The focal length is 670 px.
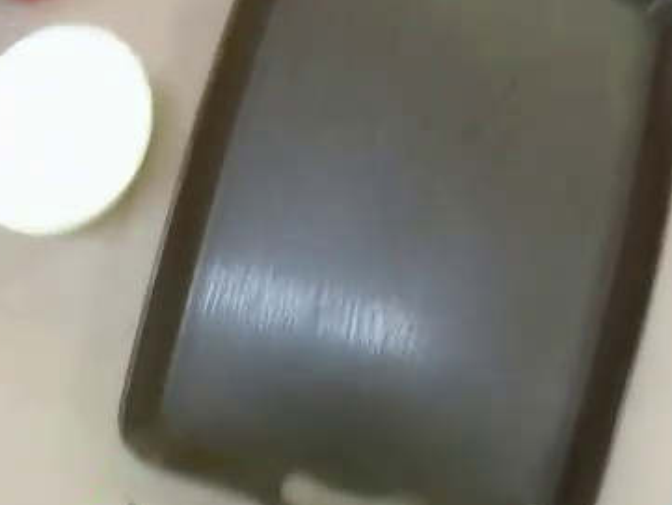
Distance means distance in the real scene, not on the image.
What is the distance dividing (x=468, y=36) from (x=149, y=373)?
28.2 centimetres

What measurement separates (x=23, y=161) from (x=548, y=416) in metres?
0.34

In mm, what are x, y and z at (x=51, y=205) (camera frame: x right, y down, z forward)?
(-154, -28, 344)

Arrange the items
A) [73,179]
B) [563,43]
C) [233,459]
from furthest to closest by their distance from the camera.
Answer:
[563,43]
[233,459]
[73,179]

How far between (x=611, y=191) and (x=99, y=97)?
311mm

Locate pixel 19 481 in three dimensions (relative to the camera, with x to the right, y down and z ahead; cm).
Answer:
(-20.1, 14.1, 37.7)

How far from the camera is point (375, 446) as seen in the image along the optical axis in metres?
0.39

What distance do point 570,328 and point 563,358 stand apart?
0.02 metres

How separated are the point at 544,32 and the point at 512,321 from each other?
188mm

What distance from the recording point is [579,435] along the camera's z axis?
38.8 centimetres

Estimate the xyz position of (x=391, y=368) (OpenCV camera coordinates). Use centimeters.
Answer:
(3.3, 6.7, 39.0)

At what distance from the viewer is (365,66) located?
40.5 centimetres

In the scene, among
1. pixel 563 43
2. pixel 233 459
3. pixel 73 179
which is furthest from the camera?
pixel 563 43

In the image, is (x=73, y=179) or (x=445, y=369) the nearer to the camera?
(x=73, y=179)

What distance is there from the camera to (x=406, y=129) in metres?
0.40

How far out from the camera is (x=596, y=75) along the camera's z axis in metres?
0.41

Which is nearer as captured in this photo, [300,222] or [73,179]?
[73,179]

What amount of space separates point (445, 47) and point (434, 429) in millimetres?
234

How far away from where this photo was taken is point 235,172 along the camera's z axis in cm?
39.5

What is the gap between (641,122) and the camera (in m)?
0.41

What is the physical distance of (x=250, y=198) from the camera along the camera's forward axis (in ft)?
1.29

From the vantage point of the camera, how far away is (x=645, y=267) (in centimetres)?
38.4

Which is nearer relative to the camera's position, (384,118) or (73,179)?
(73,179)
